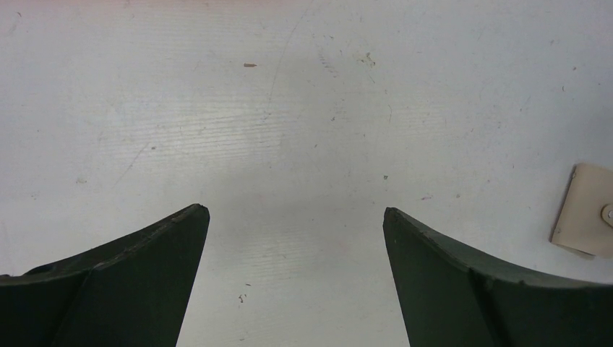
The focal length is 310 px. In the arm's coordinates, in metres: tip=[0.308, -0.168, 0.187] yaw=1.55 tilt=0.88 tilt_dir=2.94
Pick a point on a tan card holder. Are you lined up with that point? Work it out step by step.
Tan card holder: at (584, 227)
Going straight down, the gripper lands at: (266, 189)
Error right in the picture ~ 0.408 m
Error up in the picture ~ -0.053 m
Picture right, in the arm's axes = (cos(yaw), sin(yaw)) = (cos(1.55), sin(1.55)) = (0.021, 1.000)
Picture up, in the arm's axes = (-sin(yaw), cos(yaw)) = (-1.000, 0.021)
Move = error right * picture right + error up * picture up = 0.408 * (0.021, 1.000) + (-0.053) * (-1.000, 0.021) = (0.062, 0.407) m
Target = tip + move = (0.308, -0.168) + (0.062, 0.407) = (0.370, 0.239) m
Distance to move = sqrt(0.062**2 + 0.407**2) = 0.412 m
Lined up (within 0.02 m)? 0.412 >= 0.02, so no
